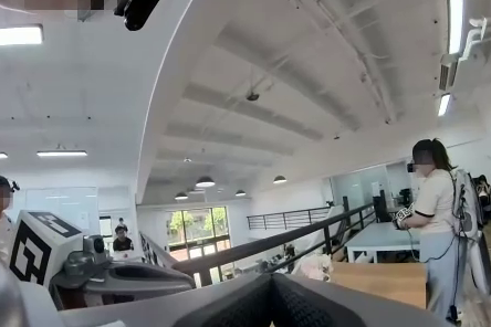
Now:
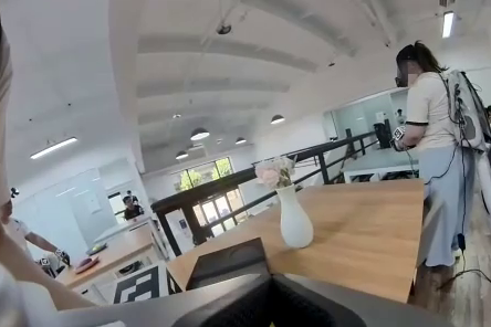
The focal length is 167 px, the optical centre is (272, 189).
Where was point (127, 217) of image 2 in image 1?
[116, 248]
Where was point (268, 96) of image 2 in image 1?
[274, 157]
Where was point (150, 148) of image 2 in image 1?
[153, 182]
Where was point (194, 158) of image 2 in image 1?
[192, 201]
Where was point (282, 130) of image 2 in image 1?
[282, 190]
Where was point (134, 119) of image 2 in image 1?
[152, 153]
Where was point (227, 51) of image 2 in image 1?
[247, 112]
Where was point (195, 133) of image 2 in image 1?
[201, 180]
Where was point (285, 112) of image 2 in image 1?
[288, 174]
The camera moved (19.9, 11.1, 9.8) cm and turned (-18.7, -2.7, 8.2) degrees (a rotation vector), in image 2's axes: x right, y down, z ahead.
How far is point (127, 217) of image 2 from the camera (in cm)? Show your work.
Same point in image 1: (116, 248)
Lens distortion: too large to triangulate
Depth by eye: about 293.5 cm
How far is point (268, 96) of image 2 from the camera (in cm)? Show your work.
Same point in image 1: (274, 157)
Lens distortion: too large to triangulate
Depth by eye: about 636.8 cm
